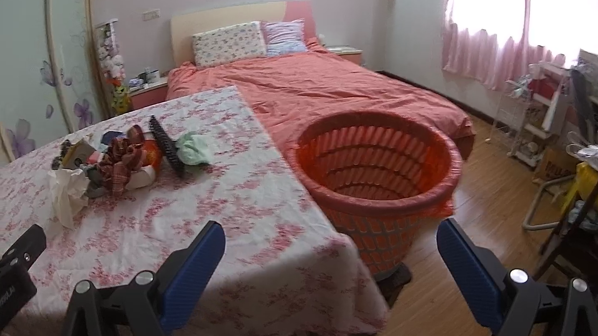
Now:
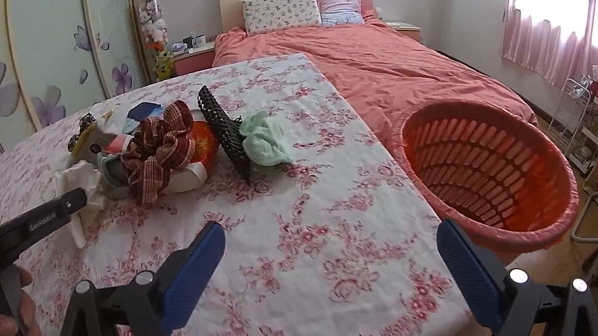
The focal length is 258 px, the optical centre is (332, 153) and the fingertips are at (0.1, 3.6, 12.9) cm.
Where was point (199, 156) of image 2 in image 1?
[149, 162]
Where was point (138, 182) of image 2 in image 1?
[110, 179]
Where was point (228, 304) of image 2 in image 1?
[163, 246]
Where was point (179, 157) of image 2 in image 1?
[137, 161]
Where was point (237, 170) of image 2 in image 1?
[175, 172]
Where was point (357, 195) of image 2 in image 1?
[249, 180]
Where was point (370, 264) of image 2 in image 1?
[250, 218]
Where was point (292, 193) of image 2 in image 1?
[208, 182]
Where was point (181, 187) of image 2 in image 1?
[138, 184]
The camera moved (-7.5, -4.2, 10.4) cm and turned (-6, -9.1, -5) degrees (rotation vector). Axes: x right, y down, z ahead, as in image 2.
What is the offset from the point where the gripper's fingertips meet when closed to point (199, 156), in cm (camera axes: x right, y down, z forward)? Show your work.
Match in image 1: (149, 162)
Lens distortion: noticeable, but triangulation still works here
Corrected for the turn = (149, 162) rotated by (6, 9.1, 5) degrees = (205, 122)
Shift in y = 122 - 156 = -34 px
Pixels from centre = 122 - 153 = -31 px
Depth = (focal length × move down - pixels from centre × move ahead) / shift = (258 × (-4.2) - (-31) × 10.4) / (-34) = (-1083.6 - (-322.4)) / (-34) = -761.2 / (-34) = 22.4 cm
Right of the camera ≈ -12.8 cm
Down from the camera ≈ 0.3 cm
Offset = (right, down, depth) - fingertips = (-12.8, 0.3, 22.4) - (0.1, 3.6, 12.9) = (-12.9, -3.3, 9.5) cm
Between the fingers? no
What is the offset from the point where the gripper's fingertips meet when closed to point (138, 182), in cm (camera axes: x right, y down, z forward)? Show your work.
Match in image 1: (110, 179)
Lens distortion: too large to triangulate
Depth ≈ 16.9 cm
Right of the camera ≈ -16.2 cm
Down from the camera ≈ 2.4 cm
Offset = (right, down, depth) - fingertips = (-16.2, 2.4, 16.9) - (0.1, 3.6, 12.9) = (-16.3, -1.2, 4.0) cm
Between the fingers? no
